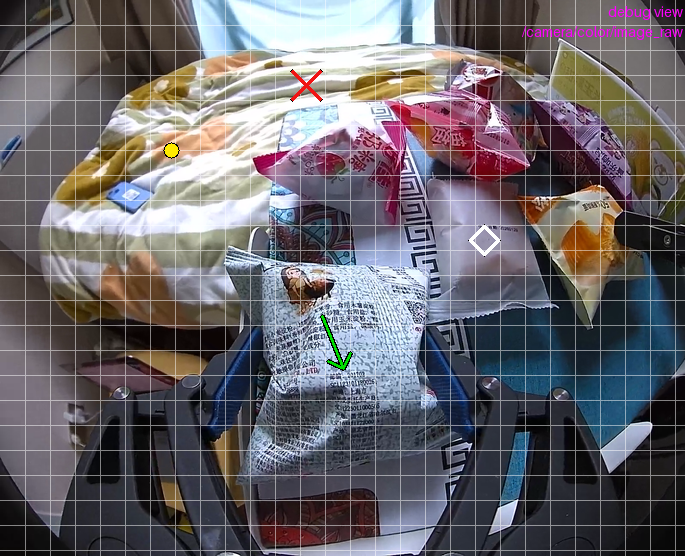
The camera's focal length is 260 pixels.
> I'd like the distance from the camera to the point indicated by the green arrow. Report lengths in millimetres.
79 millimeters.
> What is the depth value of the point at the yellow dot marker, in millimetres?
Around 575 millimeters.
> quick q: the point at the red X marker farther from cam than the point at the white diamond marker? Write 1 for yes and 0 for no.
1
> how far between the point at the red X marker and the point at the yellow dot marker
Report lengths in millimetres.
roughly 439 millimeters
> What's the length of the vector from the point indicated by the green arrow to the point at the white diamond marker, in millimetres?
Roughly 109 millimeters in a straight line.
